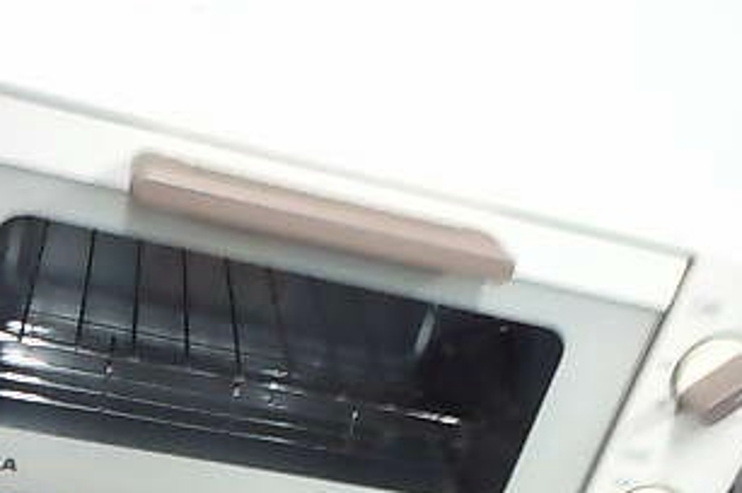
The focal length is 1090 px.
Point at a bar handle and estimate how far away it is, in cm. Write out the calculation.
Location: (172, 187)
Edge pixels: (130, 175), (513, 266)
Apparent span = sqrt((513 - 130)**2 + (266 - 175)**2) = 394 px
True span ~ 13.5 cm
Depth = focal length * true span / apparent span = 1090 * 13.5 / 394 = 37.3 cm
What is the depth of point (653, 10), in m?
0.764
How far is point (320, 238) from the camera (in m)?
0.373
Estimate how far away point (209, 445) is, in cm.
43.8
